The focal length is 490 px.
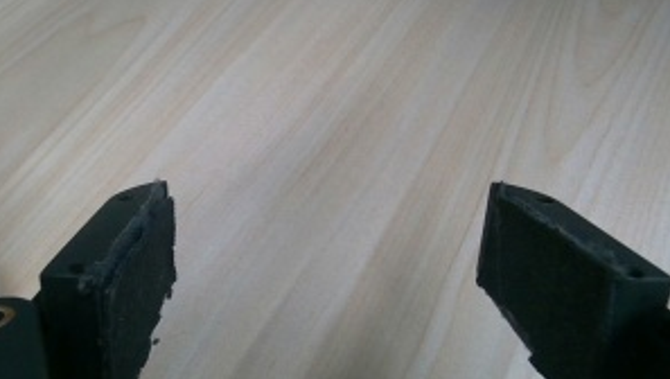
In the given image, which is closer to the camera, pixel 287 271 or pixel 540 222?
pixel 540 222

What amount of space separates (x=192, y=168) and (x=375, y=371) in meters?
0.087

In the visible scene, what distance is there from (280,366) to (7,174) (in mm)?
114

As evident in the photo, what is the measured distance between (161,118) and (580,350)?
0.485 feet

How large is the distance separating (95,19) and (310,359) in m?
0.164

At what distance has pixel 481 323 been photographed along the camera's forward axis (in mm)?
145

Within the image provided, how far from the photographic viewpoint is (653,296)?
2.79 inches

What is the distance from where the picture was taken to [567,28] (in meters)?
0.207

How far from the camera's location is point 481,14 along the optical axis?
20.8 centimetres

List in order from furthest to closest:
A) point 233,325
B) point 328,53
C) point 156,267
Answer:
1. point 328,53
2. point 233,325
3. point 156,267

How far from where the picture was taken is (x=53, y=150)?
0.537 ft

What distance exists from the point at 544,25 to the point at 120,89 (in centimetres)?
17.1

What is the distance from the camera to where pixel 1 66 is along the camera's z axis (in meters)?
0.181

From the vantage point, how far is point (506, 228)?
0.310 ft

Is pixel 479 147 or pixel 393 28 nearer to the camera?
pixel 479 147

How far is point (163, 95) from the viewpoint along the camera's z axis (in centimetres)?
17.9

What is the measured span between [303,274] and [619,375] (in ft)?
0.292

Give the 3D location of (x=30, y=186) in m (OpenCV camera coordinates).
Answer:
(-0.104, -0.001, 0.156)

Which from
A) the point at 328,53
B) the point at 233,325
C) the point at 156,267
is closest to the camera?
the point at 156,267

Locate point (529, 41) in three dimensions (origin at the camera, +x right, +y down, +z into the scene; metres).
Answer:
(0.076, -0.059, 0.202)

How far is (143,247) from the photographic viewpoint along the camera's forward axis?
77 millimetres

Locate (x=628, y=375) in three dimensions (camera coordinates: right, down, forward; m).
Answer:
(0.042, 0.027, 0.074)

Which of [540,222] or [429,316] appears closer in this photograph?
[540,222]
